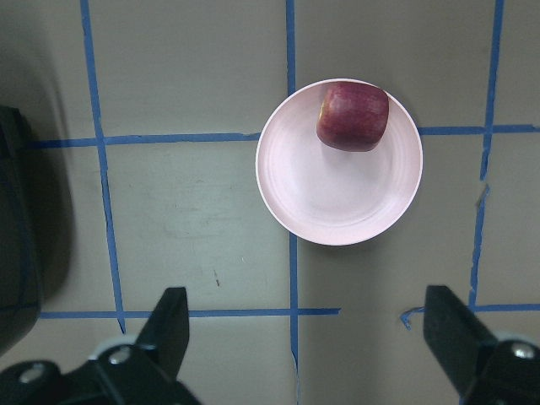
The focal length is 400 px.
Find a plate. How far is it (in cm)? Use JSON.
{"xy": [332, 196], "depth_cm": 49.7}
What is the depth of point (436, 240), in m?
0.514
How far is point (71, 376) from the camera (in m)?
0.101
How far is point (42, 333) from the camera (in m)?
0.552
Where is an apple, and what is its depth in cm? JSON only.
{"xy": [353, 117], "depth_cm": 40.2}
